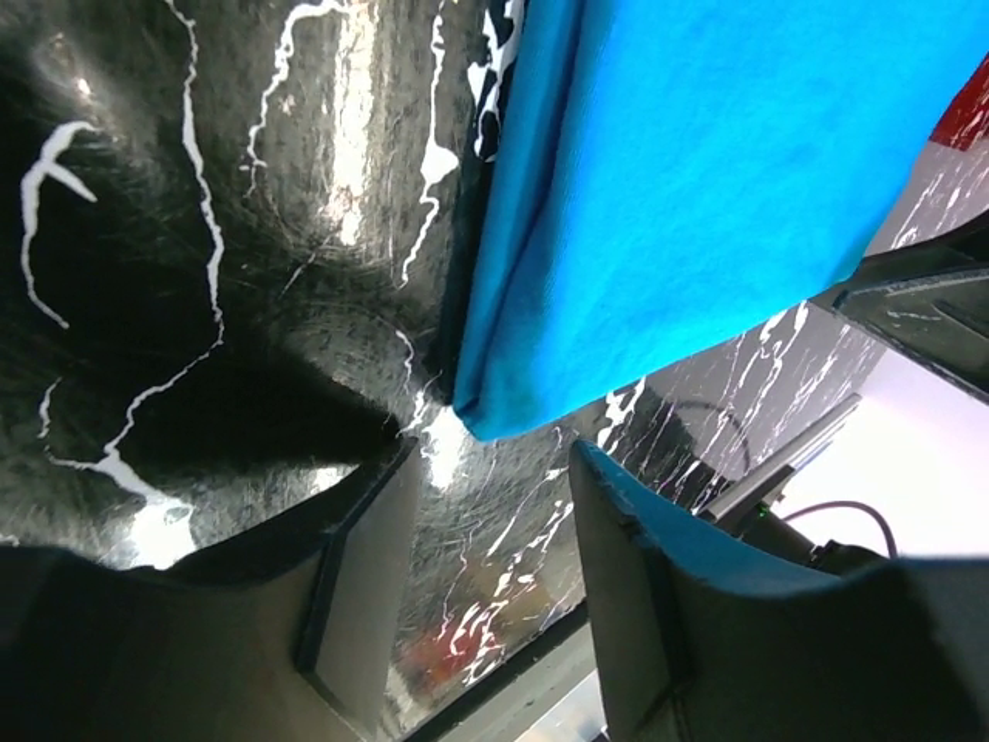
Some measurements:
1. Along the gripper's pointing direction, how far is the fingertip plane from the blue cloth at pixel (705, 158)? Give it in centimetres.
approximately 5.2 centimetres
2. Lateral offset direction of the blue cloth relative to the TCP: left or right?
right
